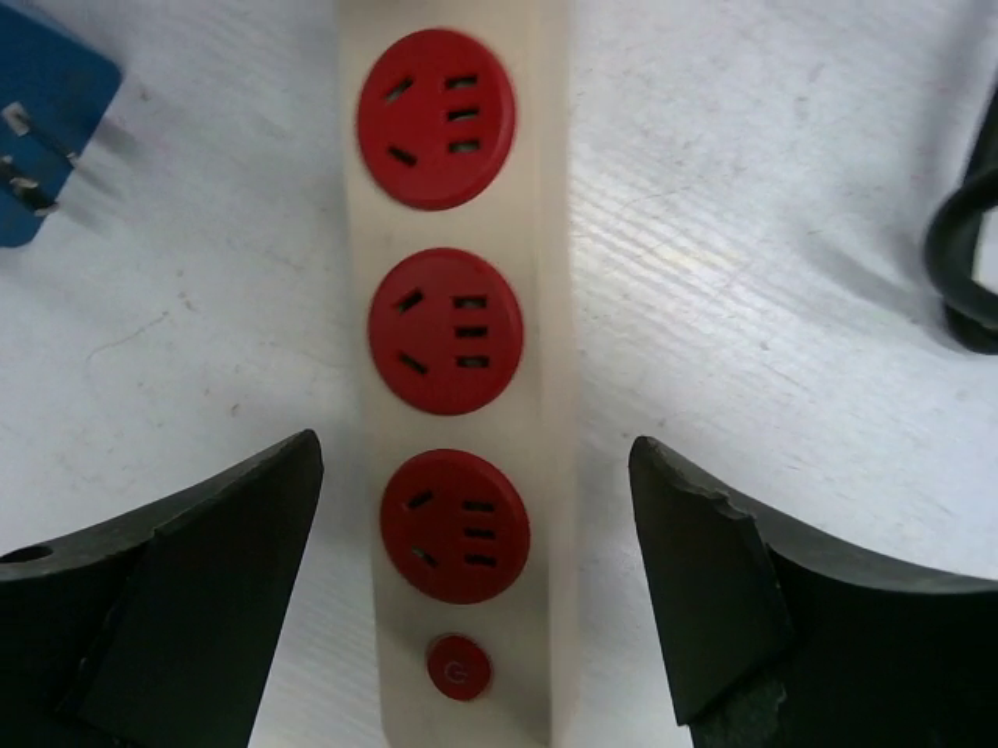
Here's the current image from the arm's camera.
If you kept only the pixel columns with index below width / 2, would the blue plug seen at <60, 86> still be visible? yes
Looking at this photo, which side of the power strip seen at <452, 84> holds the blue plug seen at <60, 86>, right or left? left
